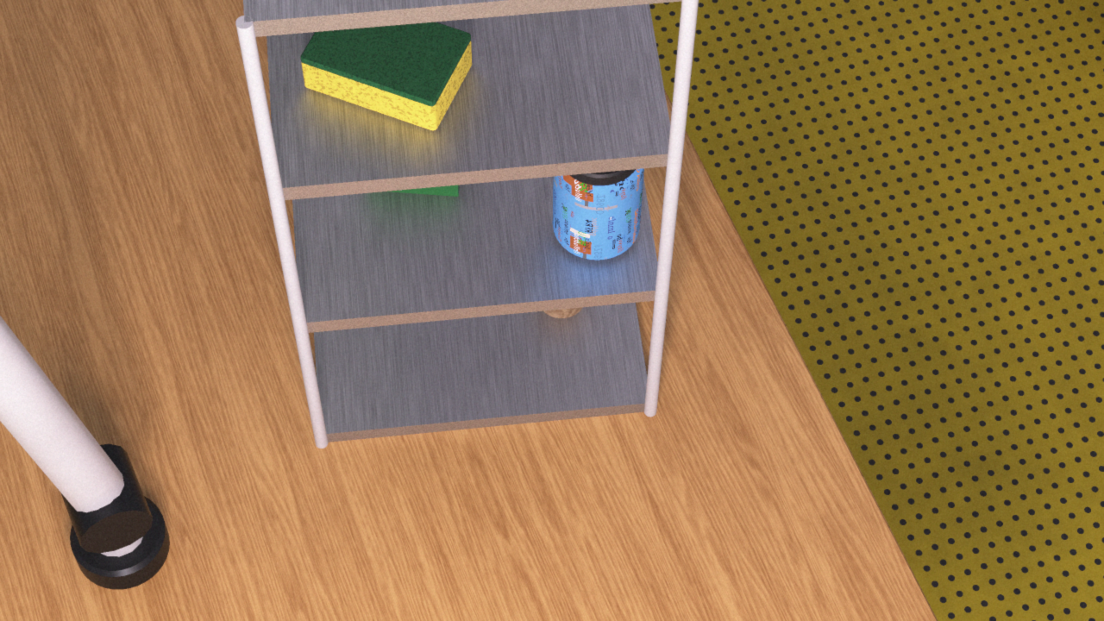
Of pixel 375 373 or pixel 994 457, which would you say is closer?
pixel 375 373

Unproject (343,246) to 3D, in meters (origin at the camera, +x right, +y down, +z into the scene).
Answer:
(-0.178, -0.055, 1.810)

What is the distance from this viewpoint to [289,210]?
2087 mm

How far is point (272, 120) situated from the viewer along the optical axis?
163.4cm

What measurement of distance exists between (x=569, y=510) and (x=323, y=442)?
234 millimetres

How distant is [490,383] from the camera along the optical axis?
1.97 metres

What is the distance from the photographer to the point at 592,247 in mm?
1782

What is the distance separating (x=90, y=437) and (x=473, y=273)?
0.34m

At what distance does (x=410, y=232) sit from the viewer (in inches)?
71.58

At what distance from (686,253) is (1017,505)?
0.89 meters

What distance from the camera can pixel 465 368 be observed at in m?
1.98

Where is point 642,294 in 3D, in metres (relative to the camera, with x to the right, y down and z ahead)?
(0.077, -0.014, 1.793)

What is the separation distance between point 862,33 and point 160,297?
57.16 inches

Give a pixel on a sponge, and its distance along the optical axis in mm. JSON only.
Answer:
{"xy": [391, 68], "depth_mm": 1614}

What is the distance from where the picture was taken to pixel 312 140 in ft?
5.33

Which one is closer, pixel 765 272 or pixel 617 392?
pixel 617 392

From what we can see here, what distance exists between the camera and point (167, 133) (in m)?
2.13

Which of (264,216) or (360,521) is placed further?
(264,216)
